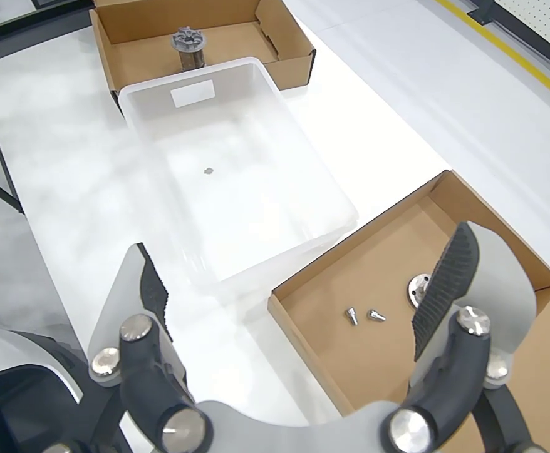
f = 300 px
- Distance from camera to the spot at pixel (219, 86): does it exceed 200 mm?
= Yes
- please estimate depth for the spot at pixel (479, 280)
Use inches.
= 2.9
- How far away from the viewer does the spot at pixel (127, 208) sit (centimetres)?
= 42.6
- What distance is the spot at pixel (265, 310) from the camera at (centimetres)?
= 37.9
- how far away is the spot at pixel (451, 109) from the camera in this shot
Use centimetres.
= 136.3
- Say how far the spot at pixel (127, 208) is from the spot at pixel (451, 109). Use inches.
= 60.1
